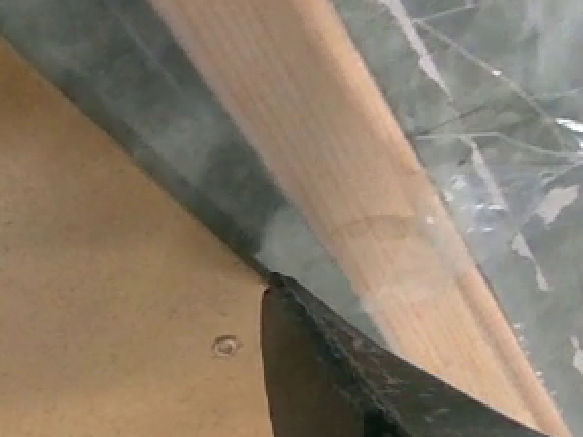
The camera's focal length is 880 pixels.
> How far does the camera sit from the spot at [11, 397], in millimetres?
About 167mm from the camera.
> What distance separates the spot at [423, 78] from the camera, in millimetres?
150mm or so.
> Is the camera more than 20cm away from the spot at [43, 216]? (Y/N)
N
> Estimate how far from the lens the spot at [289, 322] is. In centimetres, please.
It's roughly 12.5cm from the lens.
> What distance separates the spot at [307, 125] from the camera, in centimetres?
It's roughly 14.9cm from the lens.
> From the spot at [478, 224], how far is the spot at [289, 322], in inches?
2.3in
